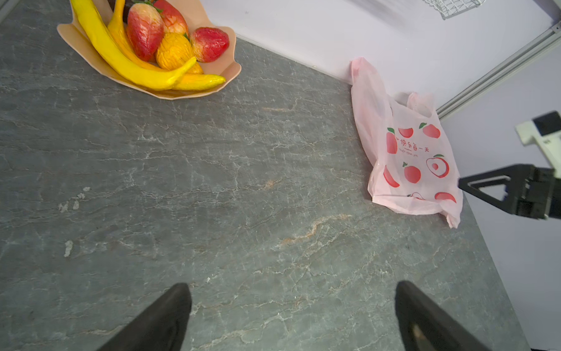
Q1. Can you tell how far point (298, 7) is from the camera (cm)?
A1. Roughly 50.9 cm from the viewpoint.

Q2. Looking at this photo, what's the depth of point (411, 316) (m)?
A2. Close to 0.080 m.

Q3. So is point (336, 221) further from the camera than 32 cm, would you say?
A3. Yes

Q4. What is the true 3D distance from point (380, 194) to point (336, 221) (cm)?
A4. approx 13.7 cm

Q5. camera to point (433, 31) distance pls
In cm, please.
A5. Estimated at 57.2 cm.

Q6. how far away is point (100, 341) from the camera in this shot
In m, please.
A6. 0.232 m, roughly.

